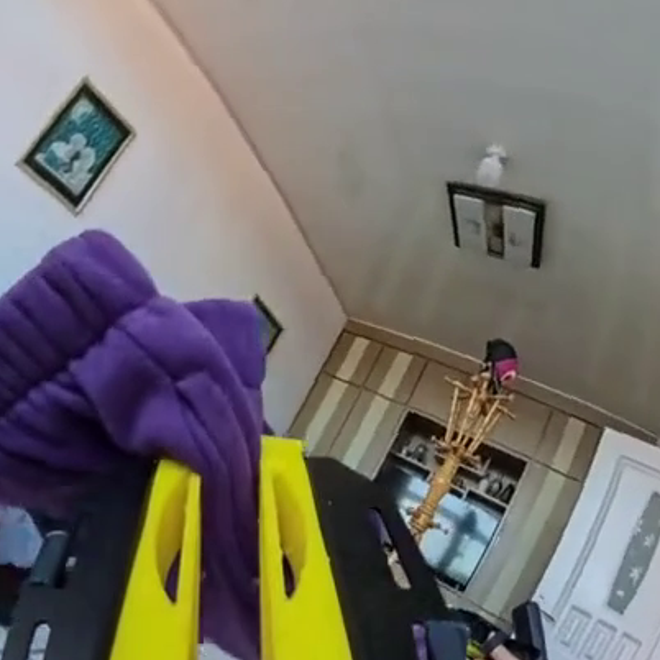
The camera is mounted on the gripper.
Judging by eye, pixel 227,194 is 3.69 m from the camera.
From where the picture was taken, pixel 462,284 is about 4.17 m away.
In this image, the depth of pixel 135,225 is roughly 3.00 m.
distance from pixel 296,125 to pixel 462,284 is roughly 1.93 m
The camera sees pixel 299,365 at a depth of 5.30 m.
Measured from the camera, the closer of pixel 296,125 and pixel 522,330 is pixel 296,125.
In camera coordinates, pixel 214,278 has a depth of 3.77 m.
